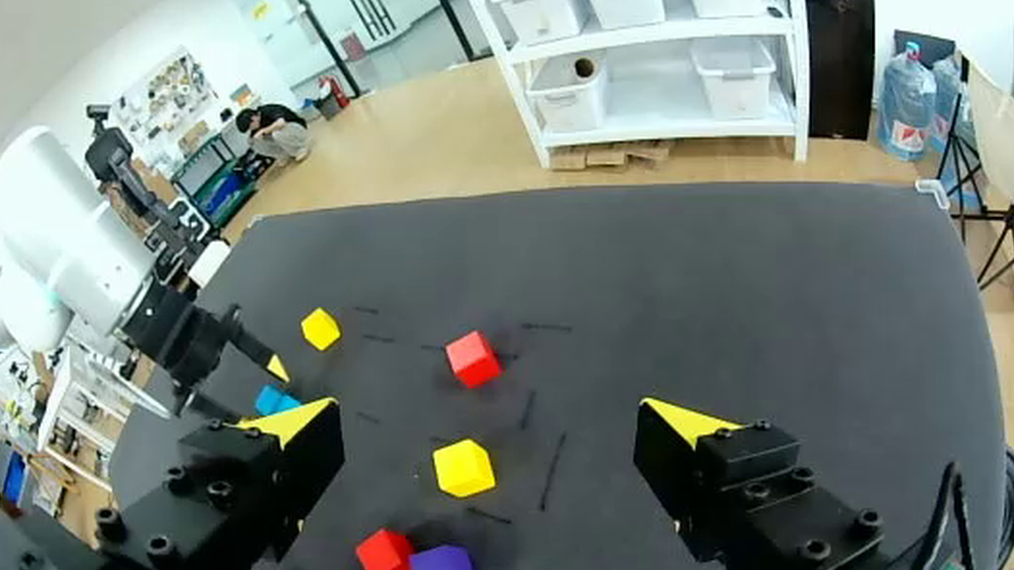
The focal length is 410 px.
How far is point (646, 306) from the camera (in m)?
0.32
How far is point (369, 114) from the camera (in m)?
3.56
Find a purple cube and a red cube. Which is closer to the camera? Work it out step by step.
Purple cube: at (445, 567), depth ~ 20.3 cm
Red cube: at (472, 358), depth ~ 31.2 cm
Comparison: 20.3 < 31.2
Closer: purple cube
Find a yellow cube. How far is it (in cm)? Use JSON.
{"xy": [462, 464], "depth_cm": 25.1}
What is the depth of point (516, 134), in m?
2.17
